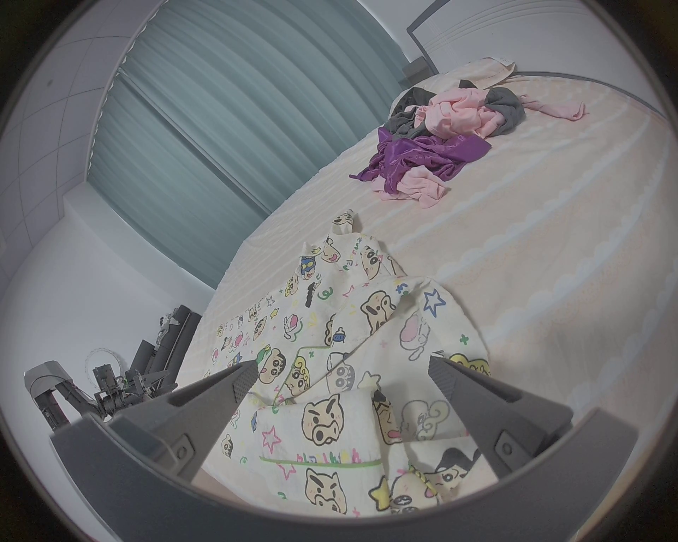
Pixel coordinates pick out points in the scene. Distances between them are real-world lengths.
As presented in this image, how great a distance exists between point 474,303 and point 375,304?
9.5 centimetres

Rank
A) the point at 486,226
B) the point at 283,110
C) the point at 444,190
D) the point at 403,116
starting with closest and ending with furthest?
the point at 486,226
the point at 444,190
the point at 403,116
the point at 283,110

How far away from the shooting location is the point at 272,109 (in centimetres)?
104.7

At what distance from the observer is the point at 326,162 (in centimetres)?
134.7

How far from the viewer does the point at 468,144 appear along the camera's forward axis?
22.3cm

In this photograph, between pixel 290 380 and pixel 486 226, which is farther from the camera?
pixel 290 380

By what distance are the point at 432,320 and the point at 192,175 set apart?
6.720 feet

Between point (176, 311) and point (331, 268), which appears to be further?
point (176, 311)

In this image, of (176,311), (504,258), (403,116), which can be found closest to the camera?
(504,258)

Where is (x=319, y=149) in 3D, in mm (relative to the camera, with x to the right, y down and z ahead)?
(-155, -958, 1276)

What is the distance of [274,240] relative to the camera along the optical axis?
714mm

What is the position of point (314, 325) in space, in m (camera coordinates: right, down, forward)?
(-0.032, 0.073, 0.235)

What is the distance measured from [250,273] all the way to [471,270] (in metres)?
0.69

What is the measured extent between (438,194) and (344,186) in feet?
1.21

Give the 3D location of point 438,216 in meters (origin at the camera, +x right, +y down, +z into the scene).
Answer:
(0.135, -0.073, 0.223)

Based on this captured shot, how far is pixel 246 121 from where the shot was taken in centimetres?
107.7

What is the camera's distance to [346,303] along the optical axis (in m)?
0.22

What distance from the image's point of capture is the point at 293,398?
0.19 m

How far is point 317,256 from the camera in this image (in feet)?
1.20

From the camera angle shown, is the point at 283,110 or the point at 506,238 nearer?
the point at 506,238

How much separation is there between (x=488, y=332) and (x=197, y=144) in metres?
2.02

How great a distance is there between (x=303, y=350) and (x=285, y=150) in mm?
1540

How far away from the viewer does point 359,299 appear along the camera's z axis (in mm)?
204
